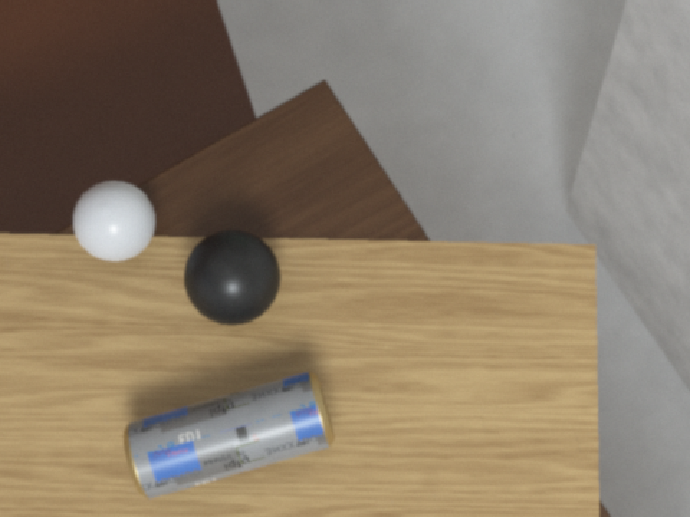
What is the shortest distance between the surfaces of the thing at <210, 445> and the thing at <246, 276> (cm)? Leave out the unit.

4.5

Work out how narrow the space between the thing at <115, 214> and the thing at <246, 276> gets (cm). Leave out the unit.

3.4

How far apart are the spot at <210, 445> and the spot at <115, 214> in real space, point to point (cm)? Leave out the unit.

17.4

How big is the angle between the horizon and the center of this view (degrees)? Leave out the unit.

73

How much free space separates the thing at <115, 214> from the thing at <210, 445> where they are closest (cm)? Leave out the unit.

11.5

